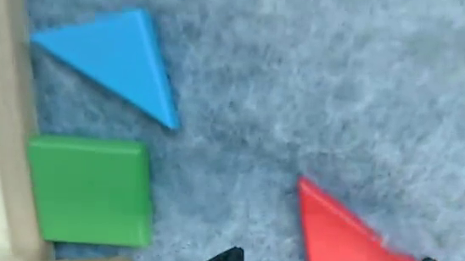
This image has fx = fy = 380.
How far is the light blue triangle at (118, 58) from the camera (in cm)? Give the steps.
Real span ≈ 2.6 cm
Endpoints: (101, 86), (147, 12)
Apparent span = √((147 - 101)² + (86 - 12)²) = 87 px
Depth = focal length × real span / apparent span = 380 × 2.6 / 87 = 11.4 cm
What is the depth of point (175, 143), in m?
0.127
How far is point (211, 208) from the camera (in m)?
0.135
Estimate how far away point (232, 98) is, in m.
0.122
